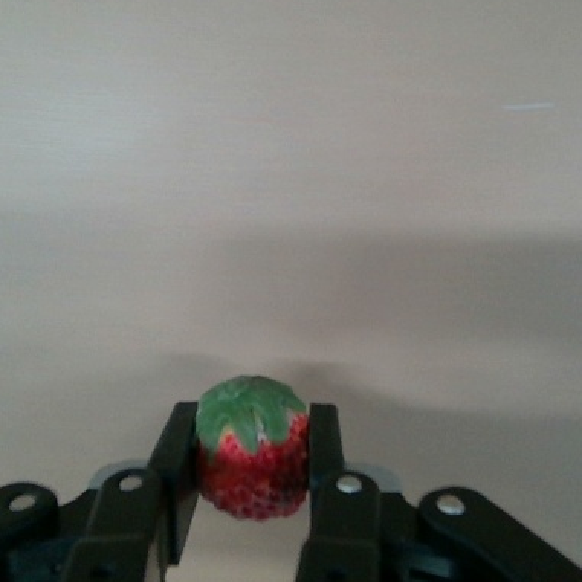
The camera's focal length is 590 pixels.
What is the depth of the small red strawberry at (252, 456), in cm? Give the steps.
Physical size ≈ 3.2 cm
Edge pixels: (252, 376), (252, 518)
Size in pixels = 518 − 376 = 142 px
Distance from the camera = focal length × physical size ÷ size in pixels = 590 × 3.2 ÷ 142 = 13.3 cm
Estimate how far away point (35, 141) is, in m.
0.184
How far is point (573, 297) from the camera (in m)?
0.174
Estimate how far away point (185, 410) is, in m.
0.152
